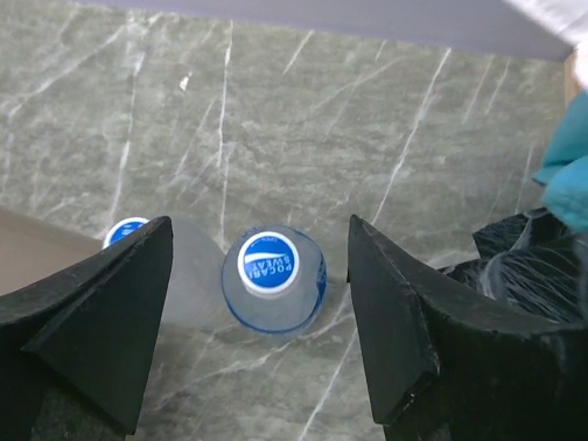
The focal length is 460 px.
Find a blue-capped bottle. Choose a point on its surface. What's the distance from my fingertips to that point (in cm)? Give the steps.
Where the fingertips would meet: pixel (257, 229), depth ≈ 14.9 cm
Blue-capped bottle: pixel (273, 277), depth ≈ 21.4 cm
Ahead = object depth - fingertip depth = 21.4 - 14.9 = 6.5 cm
Right of the fingertips ≈ 0.5 cm
Down from the fingertips ≈ 3.0 cm
Total distance = √(ahead² + right² + down²) = √(6.5² + 0.5² + 3.0²) = 7.2 cm
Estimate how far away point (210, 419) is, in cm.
37.9
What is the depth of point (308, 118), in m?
0.47
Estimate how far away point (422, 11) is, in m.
0.46
